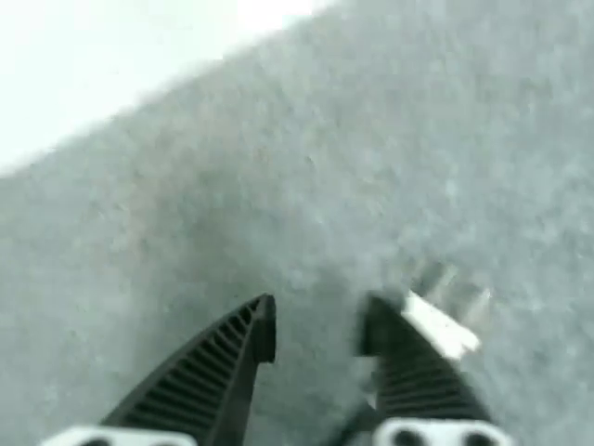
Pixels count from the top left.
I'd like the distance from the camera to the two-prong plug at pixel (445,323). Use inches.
About 5.4 inches.
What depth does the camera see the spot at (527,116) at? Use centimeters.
That's 15.8 centimeters.
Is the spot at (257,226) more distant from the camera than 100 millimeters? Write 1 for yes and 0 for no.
1
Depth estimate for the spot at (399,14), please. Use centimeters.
It's about 19.8 centimeters away.
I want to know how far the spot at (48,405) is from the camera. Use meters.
About 0.196 meters.
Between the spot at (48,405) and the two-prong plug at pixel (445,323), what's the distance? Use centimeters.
It comes to 18.5 centimeters.
